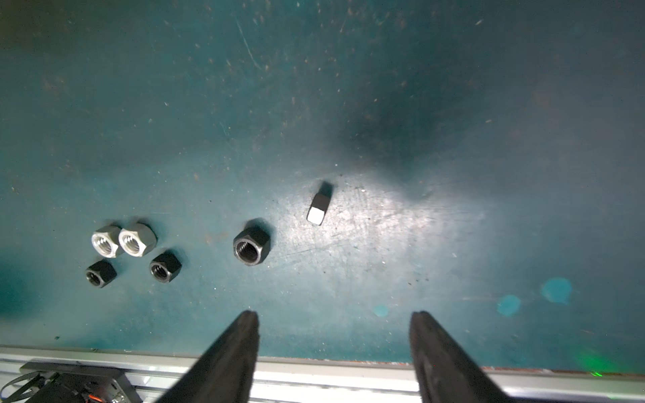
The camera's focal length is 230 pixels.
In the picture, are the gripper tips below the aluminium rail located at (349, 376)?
No.

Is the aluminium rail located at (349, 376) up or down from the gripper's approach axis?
Down.

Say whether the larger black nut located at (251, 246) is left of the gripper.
Yes.

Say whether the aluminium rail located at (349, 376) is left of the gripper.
No.

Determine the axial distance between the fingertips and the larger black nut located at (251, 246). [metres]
0.076 metres.

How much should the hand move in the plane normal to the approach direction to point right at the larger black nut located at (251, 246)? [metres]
0.060 metres left, 0.020 metres down.

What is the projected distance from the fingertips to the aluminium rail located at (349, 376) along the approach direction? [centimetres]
5.3 centimetres.

